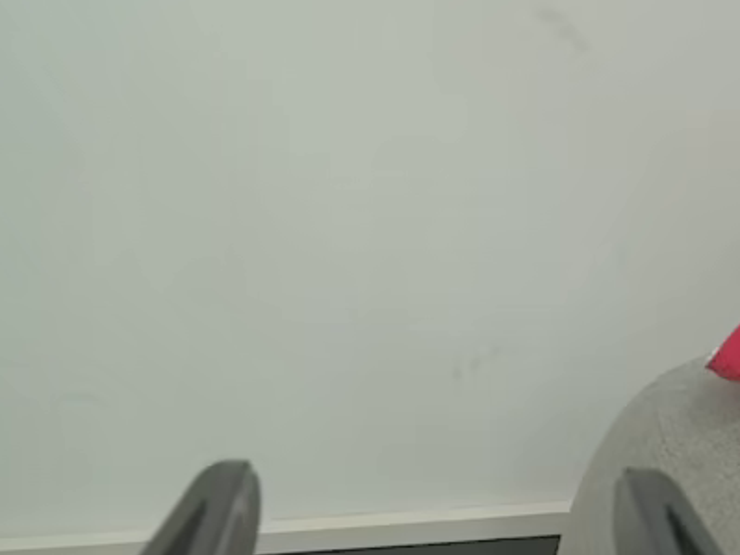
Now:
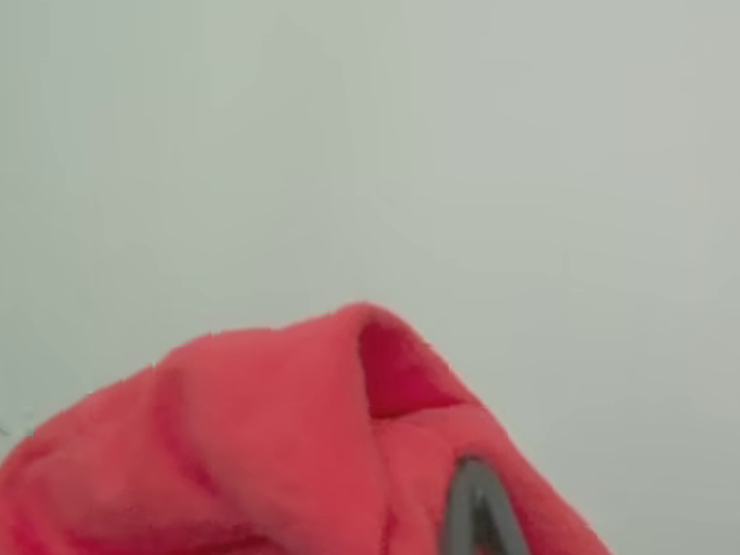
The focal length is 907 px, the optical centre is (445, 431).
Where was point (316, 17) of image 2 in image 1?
out of view
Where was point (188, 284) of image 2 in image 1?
out of view
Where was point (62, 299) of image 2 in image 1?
out of view
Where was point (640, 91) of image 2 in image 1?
out of view
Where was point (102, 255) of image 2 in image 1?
out of view
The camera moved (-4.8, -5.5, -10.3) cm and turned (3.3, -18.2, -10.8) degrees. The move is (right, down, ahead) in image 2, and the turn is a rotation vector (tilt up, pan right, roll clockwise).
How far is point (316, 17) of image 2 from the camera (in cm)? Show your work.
Match in image 1: out of view, so can't triangulate
Estimated depth ≈ 67.9 cm
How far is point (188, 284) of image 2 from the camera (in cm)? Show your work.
Match in image 1: out of view, so can't triangulate
Estimated depth ≈ 83.5 cm
